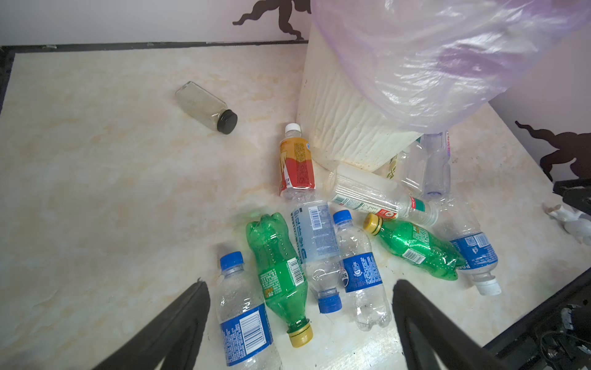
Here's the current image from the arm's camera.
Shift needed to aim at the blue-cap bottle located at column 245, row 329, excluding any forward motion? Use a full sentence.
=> You point straight at the blue-cap bottle located at column 245, row 329 after moving 6.0 centimetres to the left and 16.2 centimetres down.
